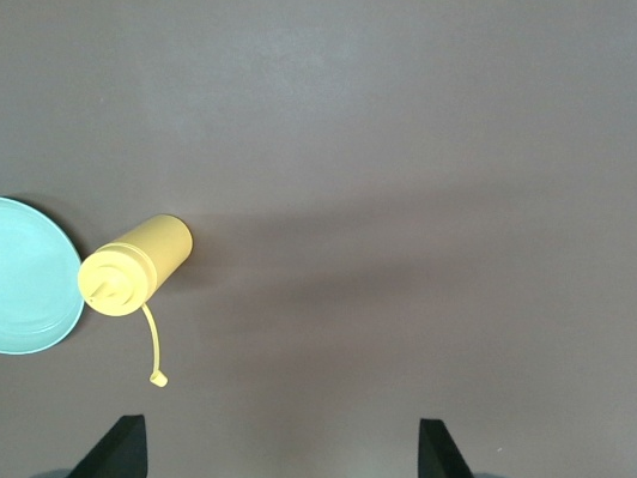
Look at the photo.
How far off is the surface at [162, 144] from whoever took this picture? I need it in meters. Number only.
0.537
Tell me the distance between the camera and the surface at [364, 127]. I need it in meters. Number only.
0.536
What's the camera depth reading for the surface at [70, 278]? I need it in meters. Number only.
0.565
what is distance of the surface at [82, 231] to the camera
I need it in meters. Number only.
0.560
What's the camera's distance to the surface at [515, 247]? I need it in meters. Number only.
0.571
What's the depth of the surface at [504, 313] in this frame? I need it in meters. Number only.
0.591
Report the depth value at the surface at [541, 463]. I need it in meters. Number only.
0.646
